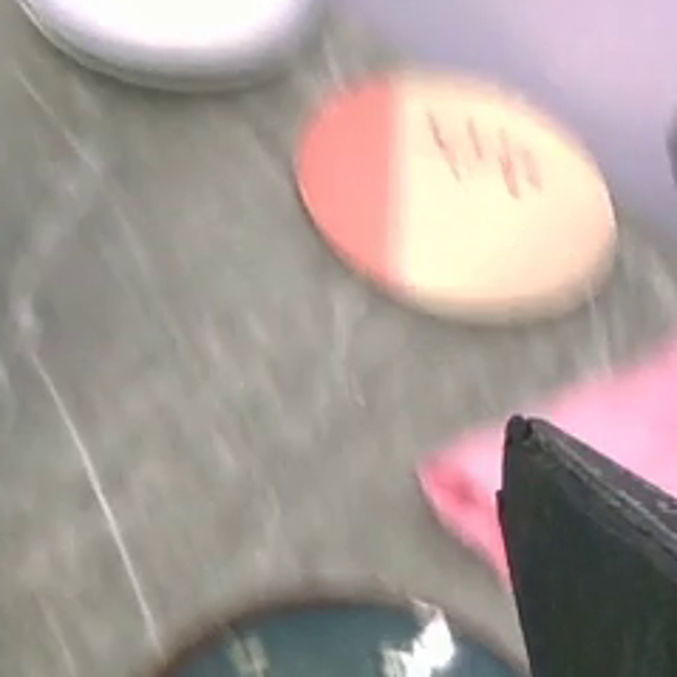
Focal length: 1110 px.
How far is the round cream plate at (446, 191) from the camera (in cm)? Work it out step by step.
True size ~ 21.0 cm
Opposite edges: (319, 114), (598, 282)
Size in pixels = sqrt((598 - 319)**2 + (282 - 114)**2) = 326 px
Depth = focal length * true size / size in pixels = 1110 * 21.0 / 326 = 71.5 cm
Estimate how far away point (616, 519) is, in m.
0.105
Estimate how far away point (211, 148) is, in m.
0.721
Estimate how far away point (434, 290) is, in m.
0.662
